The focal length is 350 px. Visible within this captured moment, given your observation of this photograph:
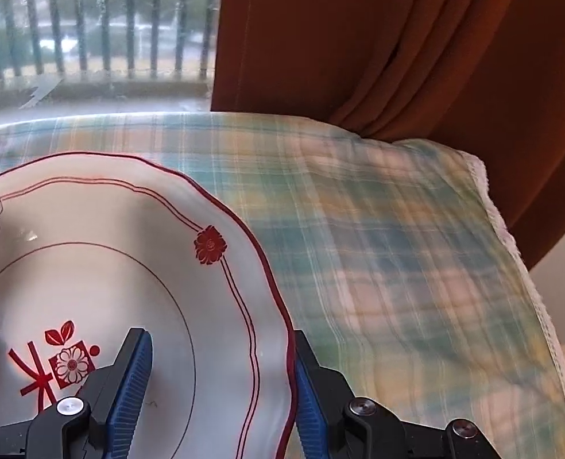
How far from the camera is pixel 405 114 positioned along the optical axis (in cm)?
39.6

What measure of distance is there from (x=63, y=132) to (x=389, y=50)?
35.1cm

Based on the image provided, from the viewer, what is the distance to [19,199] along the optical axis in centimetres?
12.2

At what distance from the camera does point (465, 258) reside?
35.4 centimetres

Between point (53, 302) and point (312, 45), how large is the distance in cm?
35.0

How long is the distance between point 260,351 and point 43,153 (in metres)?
0.337

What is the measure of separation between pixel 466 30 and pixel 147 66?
45.1 centimetres

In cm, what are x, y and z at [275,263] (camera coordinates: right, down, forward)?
(-0.5, 2.8, 28.4)

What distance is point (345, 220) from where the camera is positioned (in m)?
0.340

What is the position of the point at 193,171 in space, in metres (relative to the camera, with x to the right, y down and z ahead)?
(-0.085, -0.057, 0.333)

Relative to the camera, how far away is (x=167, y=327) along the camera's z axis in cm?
11.3

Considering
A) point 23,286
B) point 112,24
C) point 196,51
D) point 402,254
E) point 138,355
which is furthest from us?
point 196,51

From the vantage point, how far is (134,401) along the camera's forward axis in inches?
3.21

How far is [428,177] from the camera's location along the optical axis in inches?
17.09

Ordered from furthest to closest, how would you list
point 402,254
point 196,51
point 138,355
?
point 196,51 > point 402,254 > point 138,355

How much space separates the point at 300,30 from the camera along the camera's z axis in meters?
0.338

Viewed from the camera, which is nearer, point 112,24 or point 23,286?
point 23,286

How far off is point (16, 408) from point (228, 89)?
1.301 ft

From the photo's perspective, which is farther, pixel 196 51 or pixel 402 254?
pixel 196 51

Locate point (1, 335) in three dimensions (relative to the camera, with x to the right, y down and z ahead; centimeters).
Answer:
(-11.3, 4.3, 10.6)

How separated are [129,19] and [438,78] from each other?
0.423m

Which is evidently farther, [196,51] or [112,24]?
[196,51]

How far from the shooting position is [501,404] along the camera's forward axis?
24.5 centimetres
